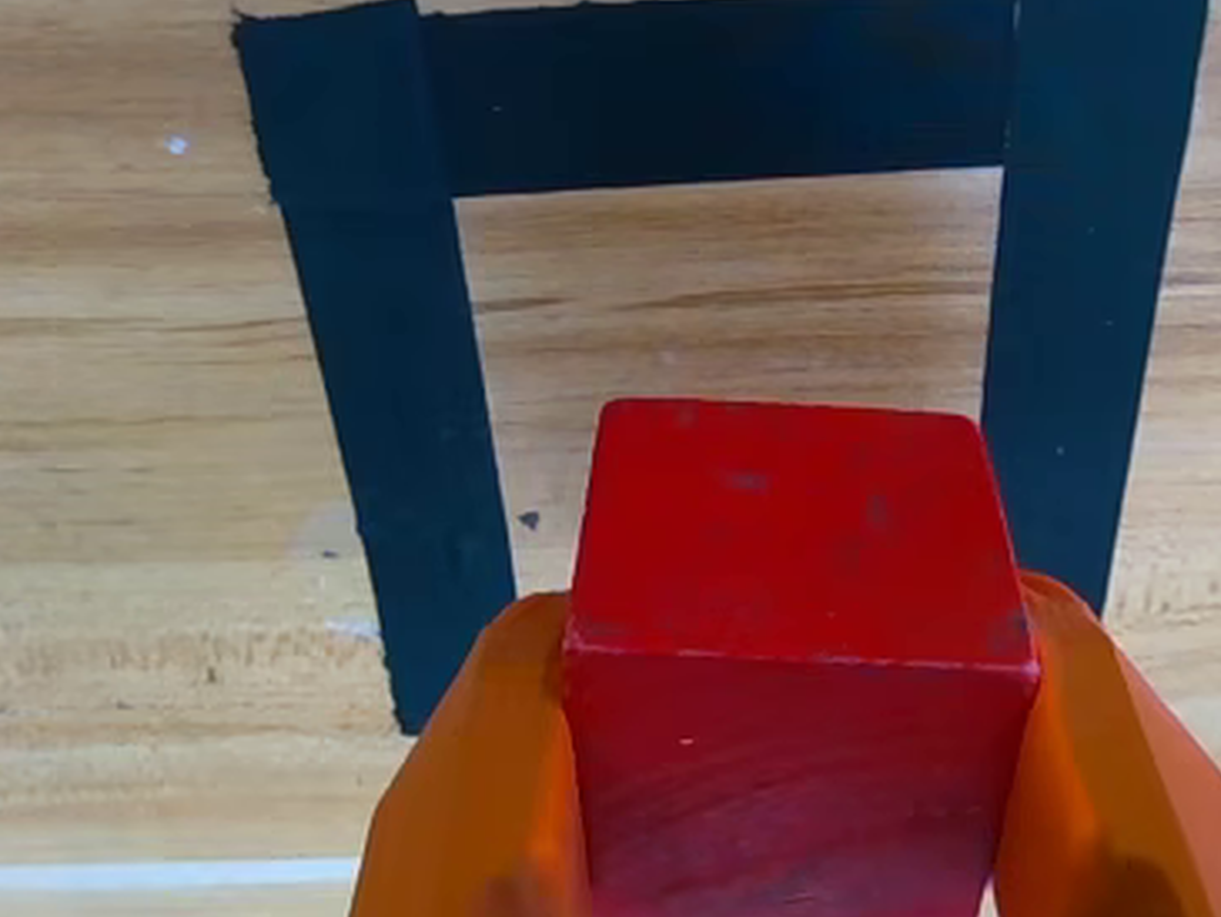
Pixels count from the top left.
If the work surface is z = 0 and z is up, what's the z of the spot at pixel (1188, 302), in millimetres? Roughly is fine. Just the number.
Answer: 0
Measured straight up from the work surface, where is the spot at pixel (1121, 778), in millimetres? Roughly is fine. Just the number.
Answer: 69
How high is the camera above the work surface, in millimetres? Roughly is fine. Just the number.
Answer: 145
